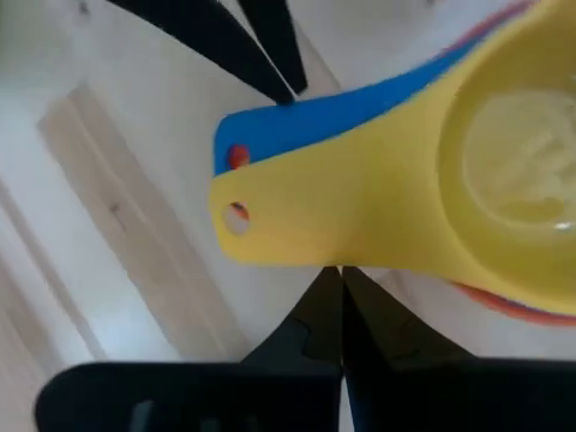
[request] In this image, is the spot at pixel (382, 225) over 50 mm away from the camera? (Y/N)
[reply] Y
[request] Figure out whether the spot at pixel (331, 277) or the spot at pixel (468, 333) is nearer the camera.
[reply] the spot at pixel (331, 277)
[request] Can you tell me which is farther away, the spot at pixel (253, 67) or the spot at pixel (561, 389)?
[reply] the spot at pixel (253, 67)
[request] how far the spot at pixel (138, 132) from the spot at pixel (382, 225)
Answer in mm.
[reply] 136 mm
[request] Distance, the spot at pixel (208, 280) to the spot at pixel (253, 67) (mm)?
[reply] 112 mm
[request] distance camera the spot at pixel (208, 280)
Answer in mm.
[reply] 183 mm
